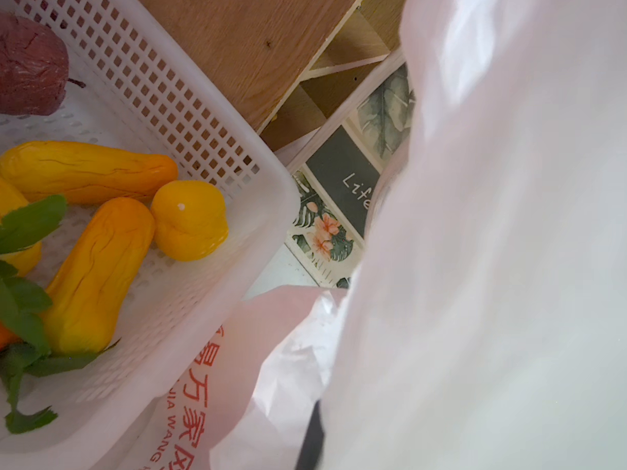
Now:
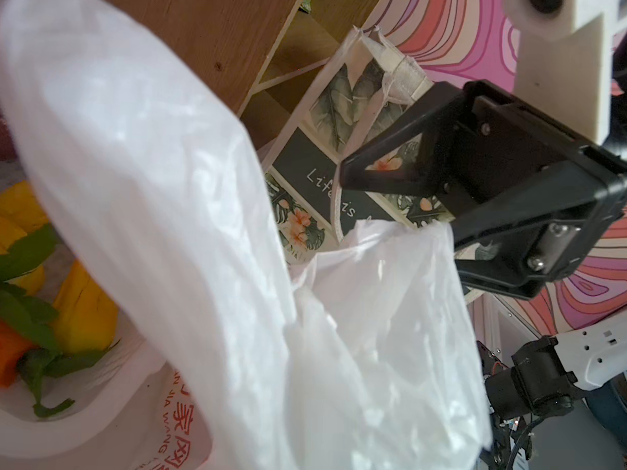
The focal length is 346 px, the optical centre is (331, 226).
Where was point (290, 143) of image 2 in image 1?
[329, 141]
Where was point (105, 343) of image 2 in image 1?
[102, 343]
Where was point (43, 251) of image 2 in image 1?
[45, 226]
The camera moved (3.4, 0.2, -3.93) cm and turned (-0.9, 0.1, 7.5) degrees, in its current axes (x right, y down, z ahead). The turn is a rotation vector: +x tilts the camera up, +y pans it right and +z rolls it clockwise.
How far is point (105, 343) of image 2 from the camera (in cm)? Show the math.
Same point in image 1: (102, 343)
Lens distortion: small, but non-square pixels can throw off triangulation
Estimated depth ≈ 25.6 cm
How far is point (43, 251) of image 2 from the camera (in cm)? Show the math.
Same point in image 1: (45, 226)
Lens distortion: small
Corrected for the turn = (45, 226) rotated by (0.9, -0.1, -7.5) degrees = (46, 258)
Shift in y = 258 - 251 = 7 px, too small to triangulate
Estimated depth ≈ 22.3 cm
